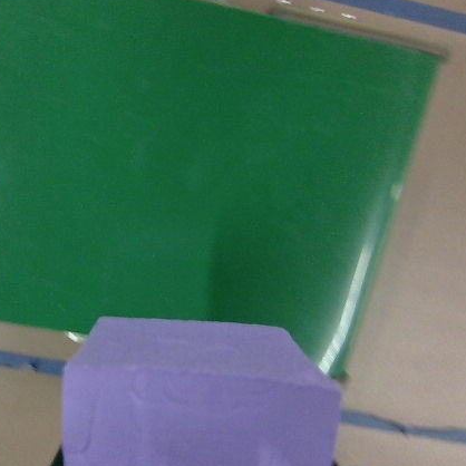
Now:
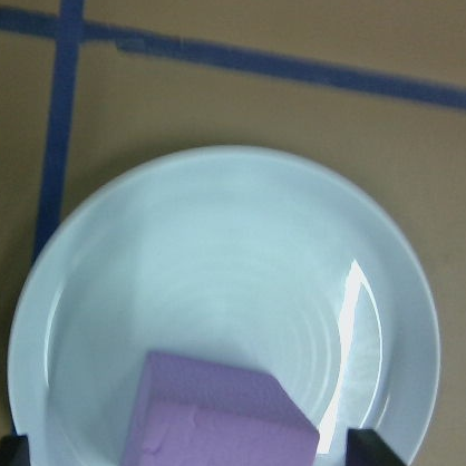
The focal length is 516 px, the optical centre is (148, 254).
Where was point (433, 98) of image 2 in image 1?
out of view
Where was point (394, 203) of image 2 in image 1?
out of view
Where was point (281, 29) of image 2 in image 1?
out of view
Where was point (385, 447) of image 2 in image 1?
on the gripper
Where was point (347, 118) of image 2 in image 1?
out of view
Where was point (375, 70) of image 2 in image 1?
out of view
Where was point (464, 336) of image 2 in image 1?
out of view
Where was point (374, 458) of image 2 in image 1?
on the gripper
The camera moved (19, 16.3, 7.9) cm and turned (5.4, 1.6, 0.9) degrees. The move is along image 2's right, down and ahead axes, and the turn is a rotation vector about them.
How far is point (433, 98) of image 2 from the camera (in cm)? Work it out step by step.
Same point in image 1: out of view, so can't triangulate
Depth ≈ 25.1 cm
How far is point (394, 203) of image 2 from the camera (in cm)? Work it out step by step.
Same point in image 1: out of view, so can't triangulate
Depth ≈ 26.2 cm
